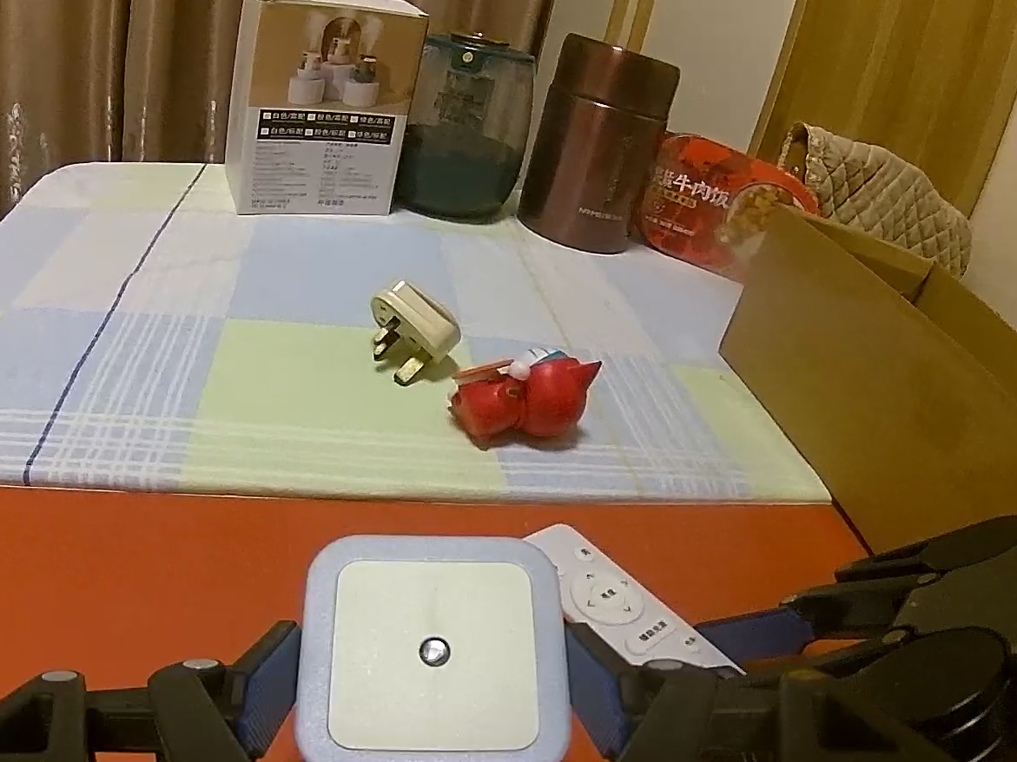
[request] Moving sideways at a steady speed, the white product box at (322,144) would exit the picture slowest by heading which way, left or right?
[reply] right
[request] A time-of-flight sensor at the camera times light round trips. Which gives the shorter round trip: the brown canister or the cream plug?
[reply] the cream plug
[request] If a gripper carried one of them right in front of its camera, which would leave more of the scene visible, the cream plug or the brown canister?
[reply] the cream plug
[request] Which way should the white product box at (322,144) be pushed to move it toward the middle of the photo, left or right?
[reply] right
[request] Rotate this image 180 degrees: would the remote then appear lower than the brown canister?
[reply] no
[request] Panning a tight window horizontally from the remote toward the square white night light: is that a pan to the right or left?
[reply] left
